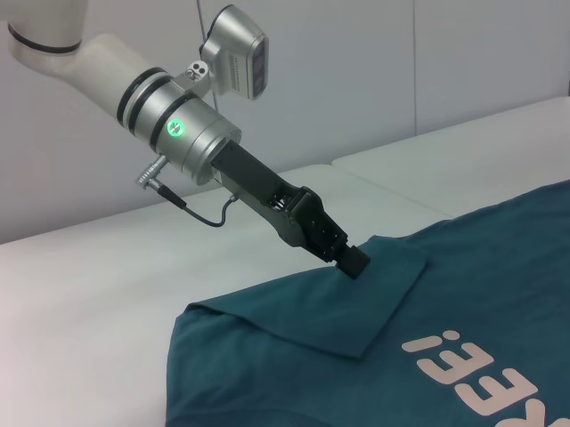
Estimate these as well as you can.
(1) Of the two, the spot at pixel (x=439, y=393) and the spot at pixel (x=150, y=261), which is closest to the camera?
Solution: The spot at pixel (x=439, y=393).
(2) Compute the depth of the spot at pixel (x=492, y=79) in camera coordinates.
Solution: 108.5 cm.
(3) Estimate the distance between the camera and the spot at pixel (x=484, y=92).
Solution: 108.7 cm.
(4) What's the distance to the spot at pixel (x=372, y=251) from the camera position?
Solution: 61.0 cm.
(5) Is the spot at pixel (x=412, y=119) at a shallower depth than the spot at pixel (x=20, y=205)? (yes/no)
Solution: No.
